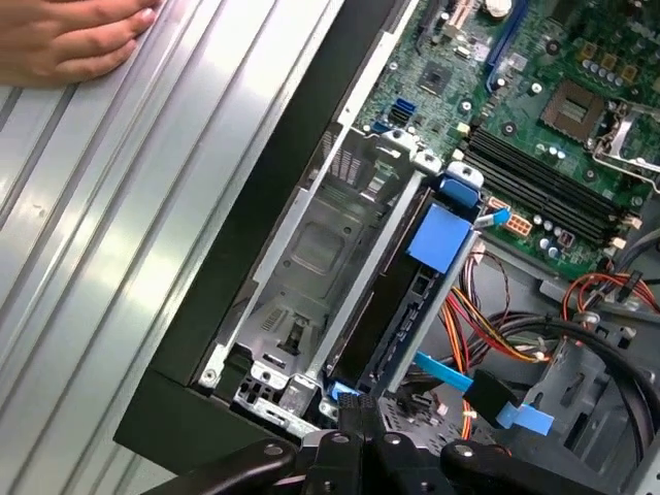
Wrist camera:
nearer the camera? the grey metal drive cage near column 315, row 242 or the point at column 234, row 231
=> point at column 234, row 231
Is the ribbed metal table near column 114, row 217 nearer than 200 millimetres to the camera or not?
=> No
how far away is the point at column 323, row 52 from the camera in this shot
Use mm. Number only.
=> 170
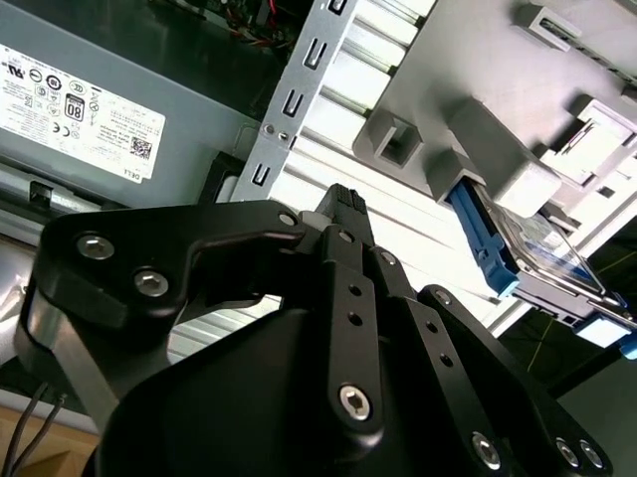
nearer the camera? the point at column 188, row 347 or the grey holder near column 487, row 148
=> grey holder near column 487, row 148
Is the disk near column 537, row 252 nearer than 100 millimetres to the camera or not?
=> No
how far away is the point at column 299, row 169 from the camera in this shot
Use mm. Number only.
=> 373
